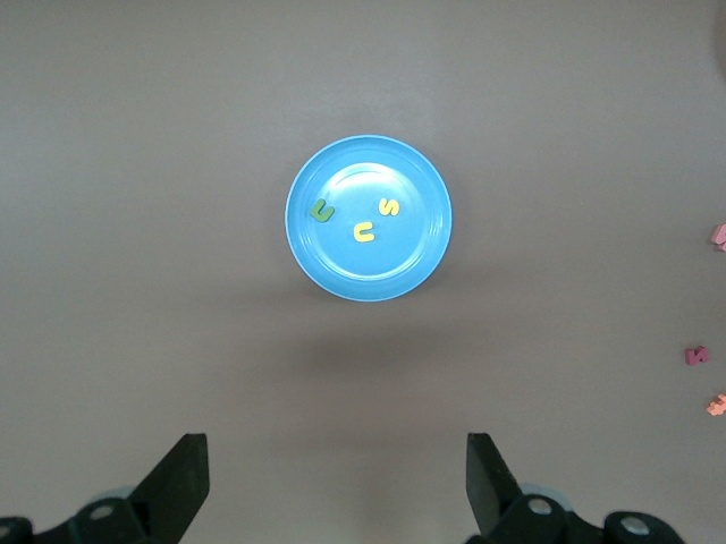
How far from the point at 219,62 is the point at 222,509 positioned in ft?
1.962

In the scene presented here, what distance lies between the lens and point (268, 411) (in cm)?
59.7

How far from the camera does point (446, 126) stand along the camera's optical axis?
525 mm

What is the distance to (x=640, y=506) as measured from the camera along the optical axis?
0.626m

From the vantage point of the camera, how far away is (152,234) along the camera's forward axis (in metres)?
0.551

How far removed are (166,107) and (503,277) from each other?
46.3cm

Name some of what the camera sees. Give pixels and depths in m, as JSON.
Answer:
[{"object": "blue plate", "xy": [370, 218], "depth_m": 0.540}]

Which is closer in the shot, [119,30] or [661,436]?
[119,30]

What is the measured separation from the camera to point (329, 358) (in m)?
0.583

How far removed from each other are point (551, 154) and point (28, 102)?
0.631 metres

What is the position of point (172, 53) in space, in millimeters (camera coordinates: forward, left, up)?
(510, 226, 261)

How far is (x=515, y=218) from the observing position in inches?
21.52

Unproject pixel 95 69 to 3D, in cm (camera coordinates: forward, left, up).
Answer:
(51.3, 31.9, 24.5)

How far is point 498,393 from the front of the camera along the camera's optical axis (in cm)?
59.2

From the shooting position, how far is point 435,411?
597mm

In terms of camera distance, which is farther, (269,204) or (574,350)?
(574,350)

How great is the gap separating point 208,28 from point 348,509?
25.70 inches
